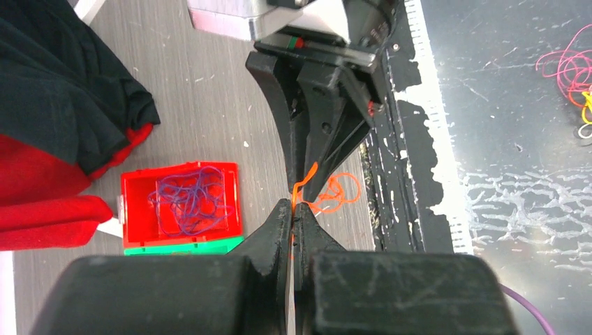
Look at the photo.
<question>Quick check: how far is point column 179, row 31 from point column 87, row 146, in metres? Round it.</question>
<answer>0.32 metres</answer>
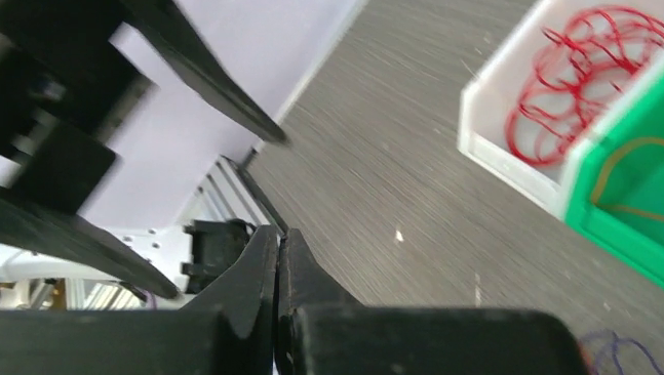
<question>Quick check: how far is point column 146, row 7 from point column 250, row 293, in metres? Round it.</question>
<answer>0.14 metres</answer>
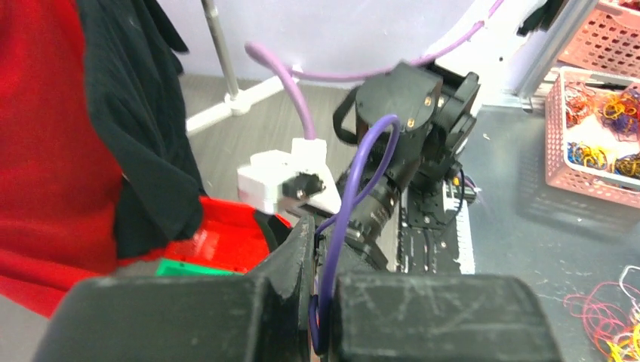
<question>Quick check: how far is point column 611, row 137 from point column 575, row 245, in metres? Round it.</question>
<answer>0.30 metres</answer>
